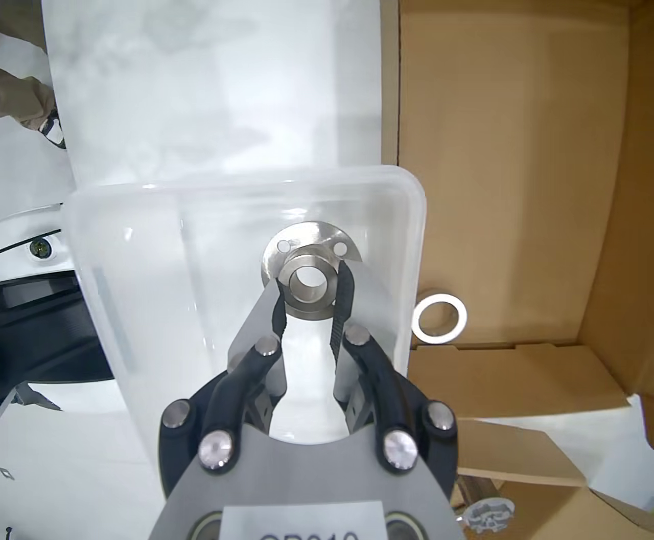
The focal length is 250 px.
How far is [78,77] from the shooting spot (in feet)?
0.609

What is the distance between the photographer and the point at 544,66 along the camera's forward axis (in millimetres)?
161

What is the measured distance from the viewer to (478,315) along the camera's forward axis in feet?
0.744

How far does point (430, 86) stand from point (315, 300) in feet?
0.577

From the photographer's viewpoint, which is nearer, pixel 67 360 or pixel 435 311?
pixel 435 311

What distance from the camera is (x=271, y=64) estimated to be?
178mm

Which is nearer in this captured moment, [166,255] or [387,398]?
[387,398]

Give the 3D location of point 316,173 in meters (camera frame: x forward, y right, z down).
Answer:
(0.197, -0.005, -0.071)

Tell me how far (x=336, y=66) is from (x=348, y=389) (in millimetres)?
210

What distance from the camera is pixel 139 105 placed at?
0.626 ft

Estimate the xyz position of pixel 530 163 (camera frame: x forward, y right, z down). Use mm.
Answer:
(184, 164, -78)

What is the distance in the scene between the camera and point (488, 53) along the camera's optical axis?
6.43 inches

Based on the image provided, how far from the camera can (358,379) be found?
0.083 metres

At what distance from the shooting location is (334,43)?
0.171 meters

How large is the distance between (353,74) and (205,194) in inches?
5.88

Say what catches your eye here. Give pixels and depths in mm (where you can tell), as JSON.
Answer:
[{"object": "flanged bushing", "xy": [312, 235], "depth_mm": 132}, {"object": "flat ring", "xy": [440, 319]}, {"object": "clear bin", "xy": [246, 180]}]

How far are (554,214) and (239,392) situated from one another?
261mm

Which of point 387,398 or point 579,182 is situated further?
point 579,182
